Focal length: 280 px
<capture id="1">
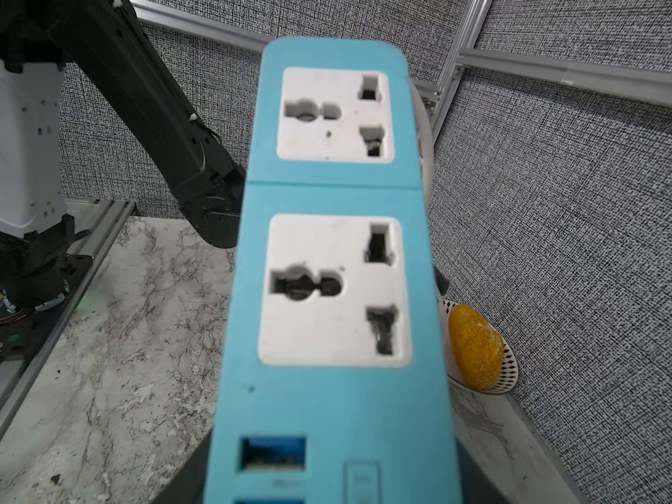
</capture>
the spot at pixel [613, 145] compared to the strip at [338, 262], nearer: The strip at [338, 262]
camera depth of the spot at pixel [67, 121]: 57 cm
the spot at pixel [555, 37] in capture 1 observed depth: 51 cm
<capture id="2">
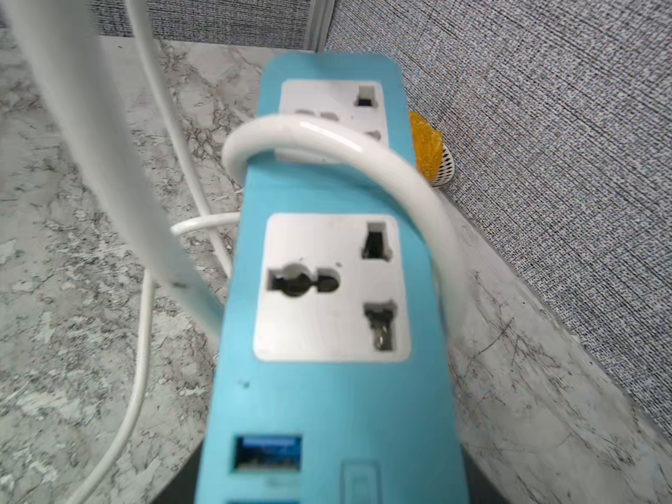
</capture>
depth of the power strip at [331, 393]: 6 cm
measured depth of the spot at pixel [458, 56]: 48 cm
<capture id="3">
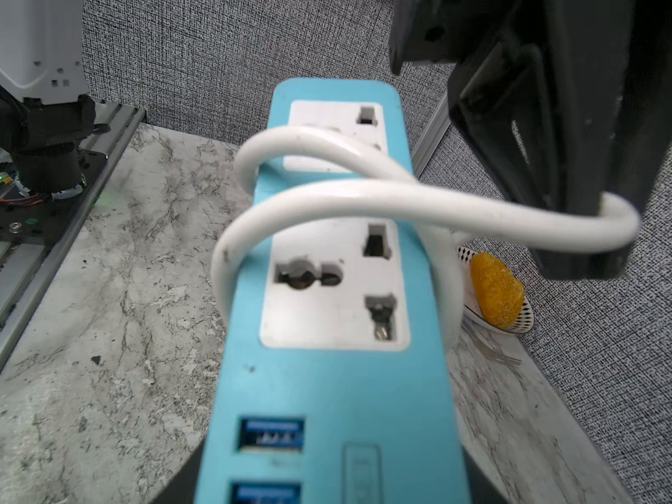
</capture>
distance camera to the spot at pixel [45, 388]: 25 cm
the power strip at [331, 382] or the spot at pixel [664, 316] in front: The power strip at [331, 382]
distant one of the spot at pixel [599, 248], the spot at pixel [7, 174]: The spot at pixel [7, 174]
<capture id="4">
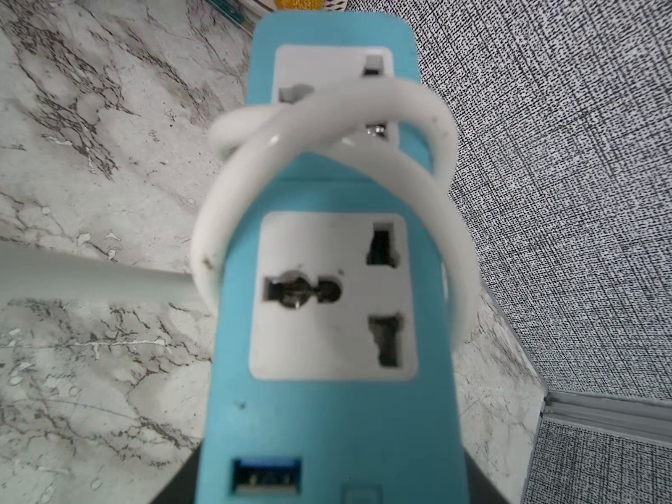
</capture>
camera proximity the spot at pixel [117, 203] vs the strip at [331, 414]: The strip at [331, 414]
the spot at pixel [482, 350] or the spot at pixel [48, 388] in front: The spot at pixel [48, 388]
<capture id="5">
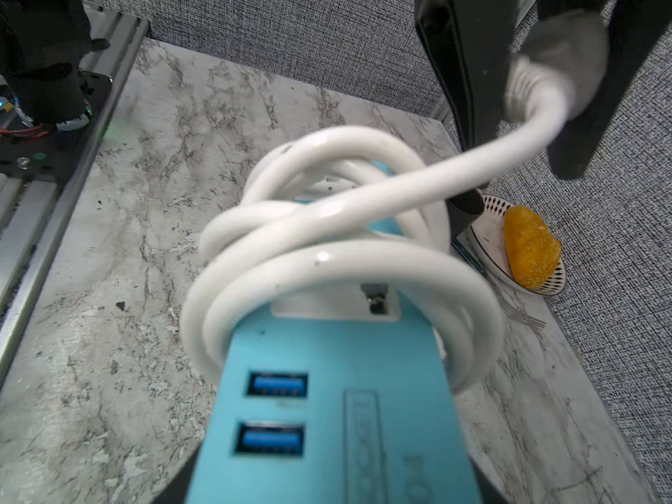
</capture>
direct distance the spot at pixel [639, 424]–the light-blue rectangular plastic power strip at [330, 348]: 59 cm
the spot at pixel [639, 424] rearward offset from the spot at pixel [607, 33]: 32 cm
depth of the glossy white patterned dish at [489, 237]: 56 cm
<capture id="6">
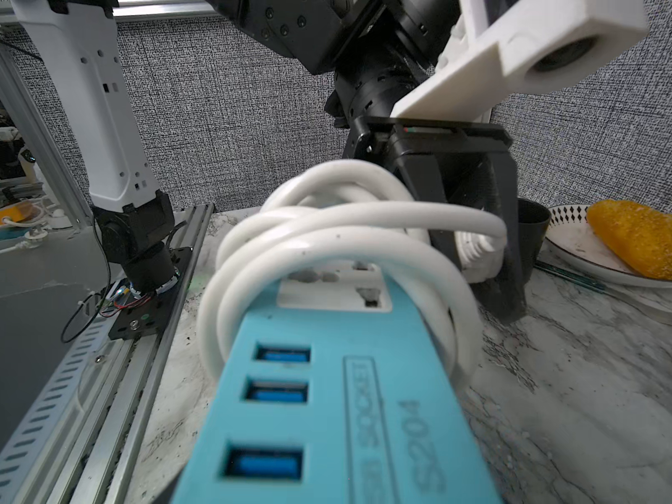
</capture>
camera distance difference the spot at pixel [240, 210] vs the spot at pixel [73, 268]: 17 cm
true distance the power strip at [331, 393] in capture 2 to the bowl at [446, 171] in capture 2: 54 cm
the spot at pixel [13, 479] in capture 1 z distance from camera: 28 cm
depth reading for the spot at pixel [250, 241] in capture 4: 7 cm
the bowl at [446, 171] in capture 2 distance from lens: 52 cm
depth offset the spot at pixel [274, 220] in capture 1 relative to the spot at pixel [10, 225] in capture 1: -25 cm
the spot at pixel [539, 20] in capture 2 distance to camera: 38 cm
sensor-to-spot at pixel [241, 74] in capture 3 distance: 64 cm
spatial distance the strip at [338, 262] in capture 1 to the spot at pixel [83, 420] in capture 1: 45 cm
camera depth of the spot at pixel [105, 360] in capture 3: 28 cm
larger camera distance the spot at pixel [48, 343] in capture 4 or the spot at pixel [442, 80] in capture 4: The spot at pixel [442, 80] in capture 4
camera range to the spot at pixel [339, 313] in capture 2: 7 cm
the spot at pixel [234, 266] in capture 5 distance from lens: 6 cm
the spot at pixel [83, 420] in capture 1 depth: 34 cm
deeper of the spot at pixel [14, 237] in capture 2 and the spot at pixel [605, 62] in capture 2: The spot at pixel [605, 62] in capture 2
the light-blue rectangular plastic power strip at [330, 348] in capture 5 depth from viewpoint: 6 cm
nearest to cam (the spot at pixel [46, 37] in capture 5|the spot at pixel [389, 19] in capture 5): The spot at pixel [46, 37] in capture 5
